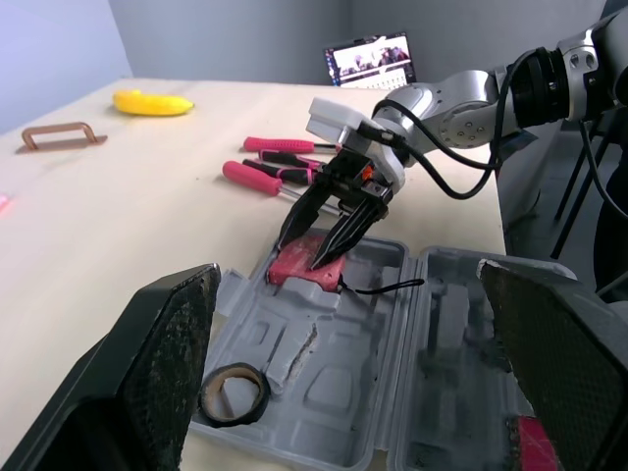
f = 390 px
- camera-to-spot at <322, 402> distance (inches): 9
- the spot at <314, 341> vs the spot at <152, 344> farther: spot at <314, 341>
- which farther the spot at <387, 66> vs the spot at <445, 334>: spot at <387, 66>
